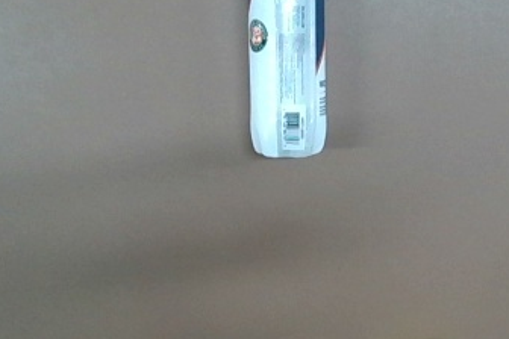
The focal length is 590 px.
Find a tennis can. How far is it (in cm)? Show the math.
Location: (287, 41)
Edge pixels: (249, 42), (324, 42)
Size in pixels = 324 - 249 = 75 px
True size ≈ 7.1 cm
Depth = focal length * true size / size in pixels = 590 * 7.1 / 75 = 55.9 cm
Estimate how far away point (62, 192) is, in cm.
64.1
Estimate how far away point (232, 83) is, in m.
0.613
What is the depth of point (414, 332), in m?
0.670
